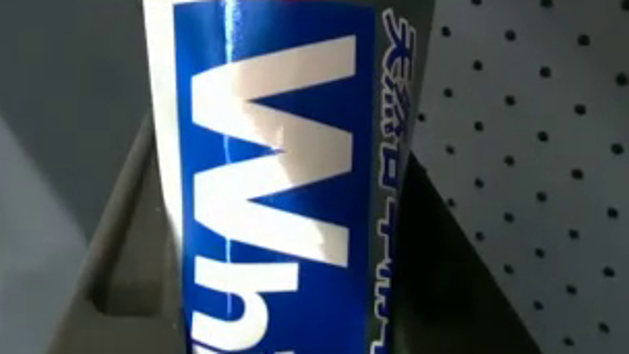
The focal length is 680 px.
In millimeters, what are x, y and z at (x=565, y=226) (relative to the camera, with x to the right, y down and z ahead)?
(143, 28, 420)

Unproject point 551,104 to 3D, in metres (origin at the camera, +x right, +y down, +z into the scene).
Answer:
(0.131, -0.041, 0.403)

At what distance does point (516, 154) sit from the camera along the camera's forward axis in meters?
0.425

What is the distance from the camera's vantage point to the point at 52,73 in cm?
47.9

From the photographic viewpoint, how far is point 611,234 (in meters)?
0.405

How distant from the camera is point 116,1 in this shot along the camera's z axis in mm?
543

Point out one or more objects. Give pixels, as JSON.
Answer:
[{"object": "toothpaste box", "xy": [294, 121]}]

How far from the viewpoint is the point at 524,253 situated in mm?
441

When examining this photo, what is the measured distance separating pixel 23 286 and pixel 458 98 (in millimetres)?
286

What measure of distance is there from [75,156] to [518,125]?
28.4cm

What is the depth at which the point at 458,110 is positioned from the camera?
439mm

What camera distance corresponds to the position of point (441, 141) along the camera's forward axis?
453 millimetres

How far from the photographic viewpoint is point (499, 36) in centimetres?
40.9

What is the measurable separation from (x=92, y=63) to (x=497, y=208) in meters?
0.306

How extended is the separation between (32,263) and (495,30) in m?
0.306
